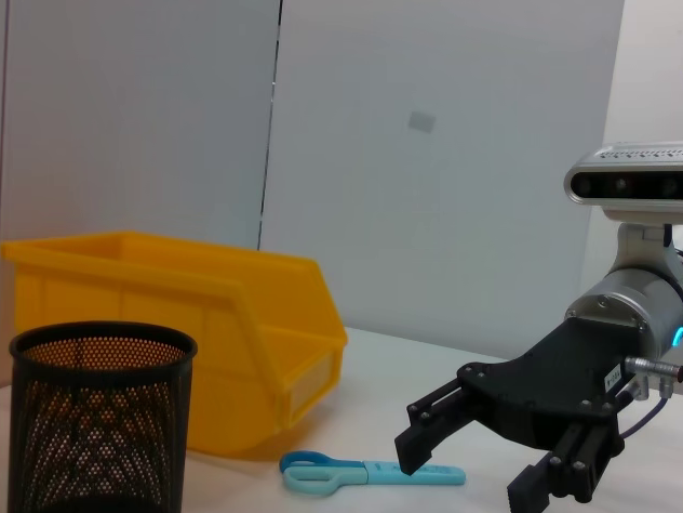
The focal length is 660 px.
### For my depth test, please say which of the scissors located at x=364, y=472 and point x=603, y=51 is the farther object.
point x=603, y=51

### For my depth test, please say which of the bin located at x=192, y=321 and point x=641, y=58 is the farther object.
point x=641, y=58

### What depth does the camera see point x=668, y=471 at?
50.0 cm

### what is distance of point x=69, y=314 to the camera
45.1 cm

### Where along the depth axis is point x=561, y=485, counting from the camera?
29.0 cm

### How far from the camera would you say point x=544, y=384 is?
33.7 cm

